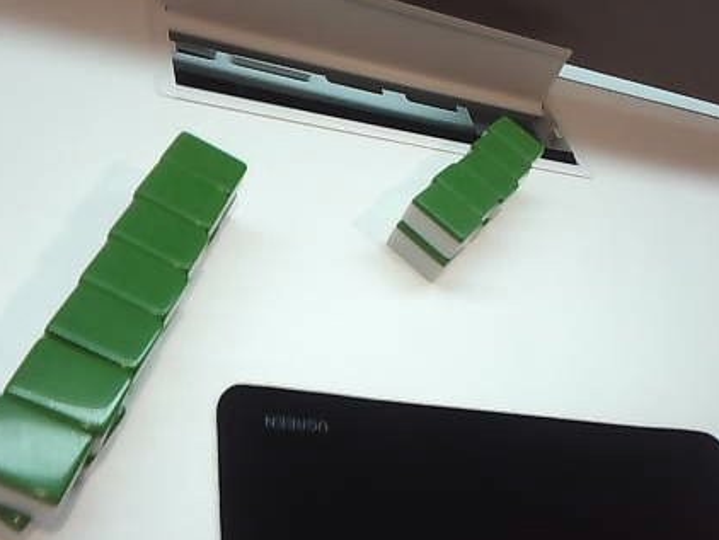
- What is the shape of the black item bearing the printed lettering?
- Rectangular with rounded corners
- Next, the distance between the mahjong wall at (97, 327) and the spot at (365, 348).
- 172 millimeters
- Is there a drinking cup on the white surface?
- No
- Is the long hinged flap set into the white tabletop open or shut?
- Open
